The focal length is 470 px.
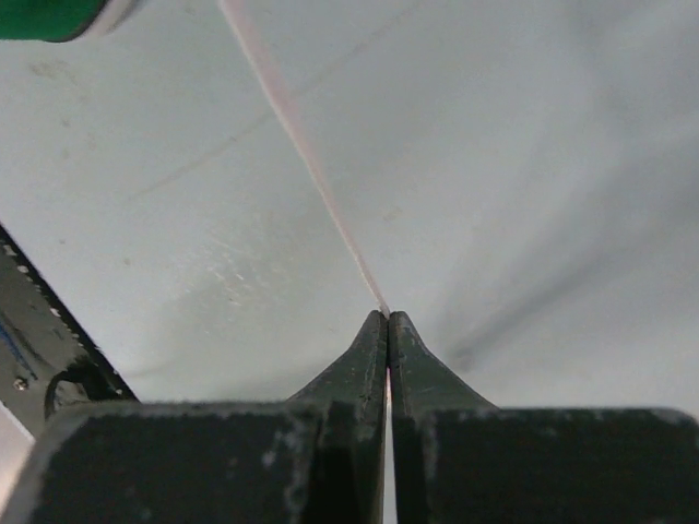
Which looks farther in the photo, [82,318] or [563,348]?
[82,318]

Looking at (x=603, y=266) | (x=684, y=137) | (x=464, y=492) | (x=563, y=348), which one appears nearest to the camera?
(x=464, y=492)

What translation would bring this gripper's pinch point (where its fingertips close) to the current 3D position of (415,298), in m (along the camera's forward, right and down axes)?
(0.083, 0.021, 0.000)

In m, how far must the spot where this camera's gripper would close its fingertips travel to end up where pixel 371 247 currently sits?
0.083

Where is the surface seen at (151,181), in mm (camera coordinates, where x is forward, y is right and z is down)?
(255, -103, -42)

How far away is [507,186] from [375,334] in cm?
10.8

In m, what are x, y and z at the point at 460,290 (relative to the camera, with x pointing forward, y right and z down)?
(0.222, 0.053, 0.014)

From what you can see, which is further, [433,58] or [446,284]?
[446,284]

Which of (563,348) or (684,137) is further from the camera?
(563,348)

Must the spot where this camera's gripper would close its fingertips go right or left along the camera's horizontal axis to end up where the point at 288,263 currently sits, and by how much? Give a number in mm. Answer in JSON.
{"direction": "left", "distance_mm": 43}

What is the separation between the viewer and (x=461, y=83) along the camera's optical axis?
0.183m

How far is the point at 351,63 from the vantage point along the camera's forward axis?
0.639 ft

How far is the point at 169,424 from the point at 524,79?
0.592 feet

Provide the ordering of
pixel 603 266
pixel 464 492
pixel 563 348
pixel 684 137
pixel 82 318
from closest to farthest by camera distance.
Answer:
pixel 464 492, pixel 684 137, pixel 603 266, pixel 563 348, pixel 82 318

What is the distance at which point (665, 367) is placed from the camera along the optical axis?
20.2cm

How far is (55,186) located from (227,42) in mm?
143

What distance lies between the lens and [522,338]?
0.221 metres

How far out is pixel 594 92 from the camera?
16.8 cm

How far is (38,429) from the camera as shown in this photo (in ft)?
1.265

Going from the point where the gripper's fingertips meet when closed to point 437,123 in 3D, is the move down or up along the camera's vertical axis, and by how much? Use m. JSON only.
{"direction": "up", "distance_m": 0.075}

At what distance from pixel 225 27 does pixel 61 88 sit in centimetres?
10.2

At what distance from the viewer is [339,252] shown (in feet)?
0.772

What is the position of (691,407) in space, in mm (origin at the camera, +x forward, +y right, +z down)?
(206, 161, 69)

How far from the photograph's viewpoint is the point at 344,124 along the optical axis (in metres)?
0.207

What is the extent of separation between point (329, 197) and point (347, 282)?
45 millimetres

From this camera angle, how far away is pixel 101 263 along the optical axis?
293 millimetres

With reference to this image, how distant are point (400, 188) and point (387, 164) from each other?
0.040 feet
